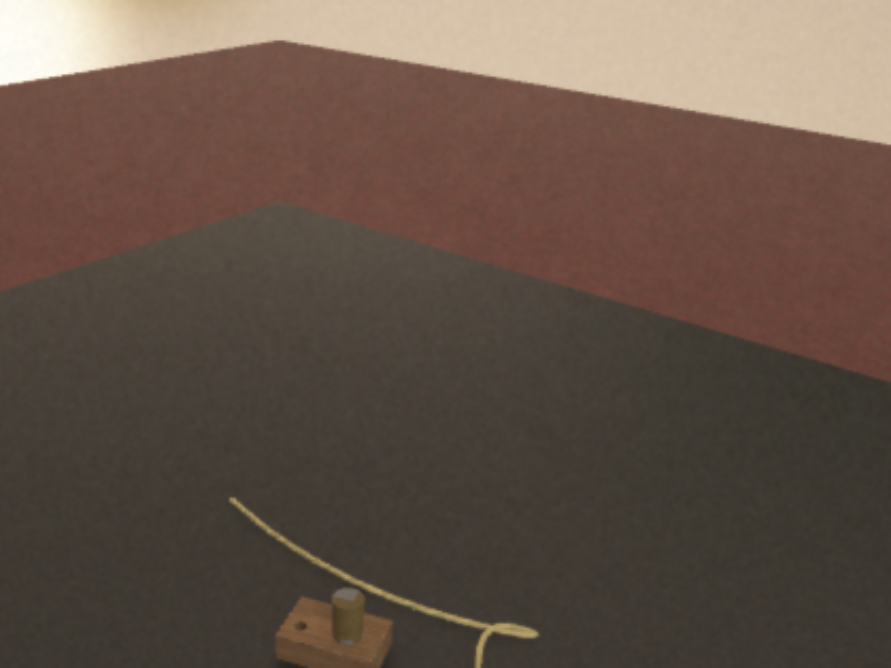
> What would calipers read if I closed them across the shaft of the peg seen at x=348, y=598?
2 centimetres
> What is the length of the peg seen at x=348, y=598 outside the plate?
3 centimetres
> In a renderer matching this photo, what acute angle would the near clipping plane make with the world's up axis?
25°
